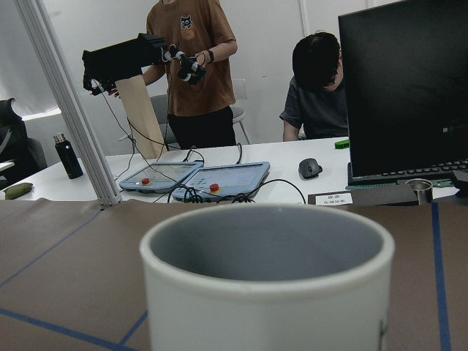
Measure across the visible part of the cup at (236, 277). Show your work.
Real size ~ 7.8 cm
Edge pixels: (145, 277), (390, 277)
Apparent size = 390 - 145 = 245 px
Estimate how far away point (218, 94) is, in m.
1.916
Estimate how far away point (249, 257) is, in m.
0.156
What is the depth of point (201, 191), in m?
1.083
